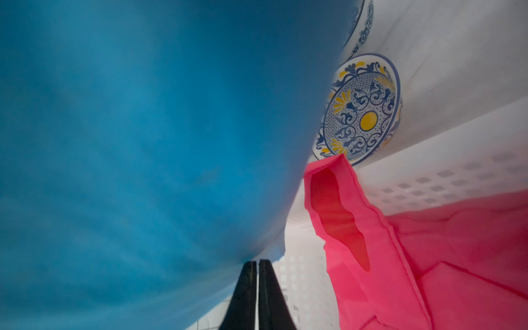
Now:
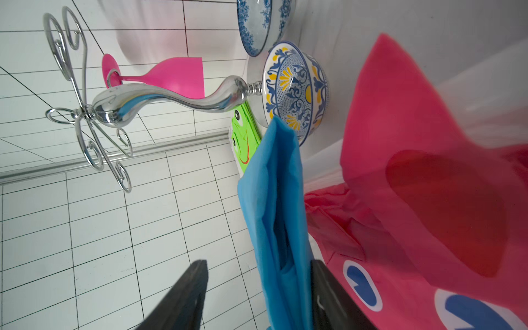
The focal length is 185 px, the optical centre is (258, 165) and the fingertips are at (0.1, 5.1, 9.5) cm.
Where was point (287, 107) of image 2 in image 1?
[333, 131]
